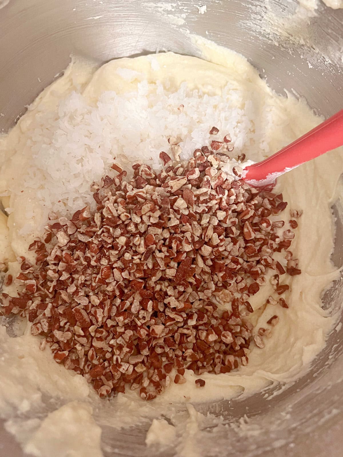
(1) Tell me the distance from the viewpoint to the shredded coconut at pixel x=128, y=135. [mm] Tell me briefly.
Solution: In this image, the depth of the shredded coconut at pixel x=128, y=135 is roughly 219 millimeters.
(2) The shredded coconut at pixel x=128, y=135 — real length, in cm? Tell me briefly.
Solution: A ruler laid along the shredded coconut at pixel x=128, y=135 would read about 14.0 centimeters.
